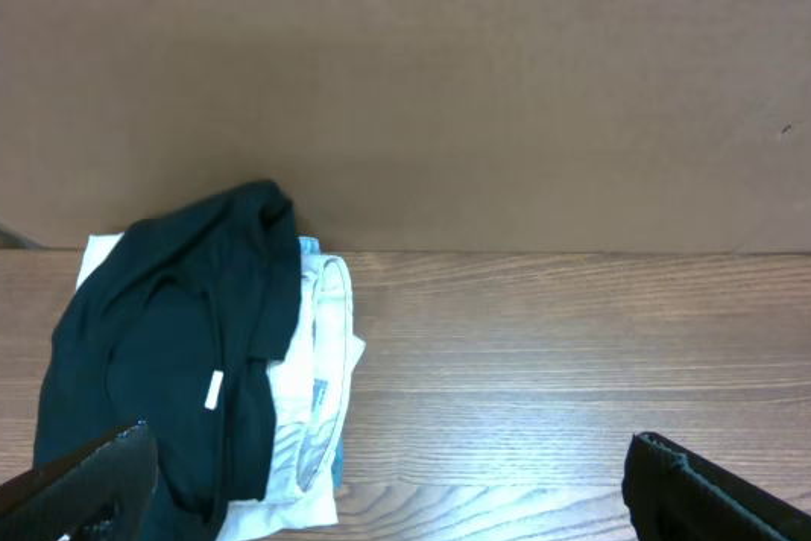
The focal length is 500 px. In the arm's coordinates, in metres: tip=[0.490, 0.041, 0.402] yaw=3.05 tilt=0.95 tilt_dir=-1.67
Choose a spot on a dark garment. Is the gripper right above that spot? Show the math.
Dark garment: at (166, 365)
Where the gripper would land: (384, 520)
Error right in the picture ≈ -0.168 m
Error up in the picture ≈ 0.099 m
Picture right, in the arm's axes = (cos(yaw), sin(yaw)) = (cos(3.05), sin(3.05)) = (-0.996, 0.091)
Picture up, in the arm's axes = (-sin(yaw), cos(yaw)) = (-0.091, -0.996)
Move = error right × picture right + error up × picture up = -0.168 × (-0.996, 0.091) + 0.099 × (-0.091, -0.996) = (0.158, -0.114) m
Target = tip + move = (0.490, 0.041) + (0.158, -0.114) = (0.648, -0.073) m
Distance to move = √(0.158² + (-0.114)²) = 0.195 m
Lined up (within 0.02 m)? 0.195 ≥ 0.02, so no
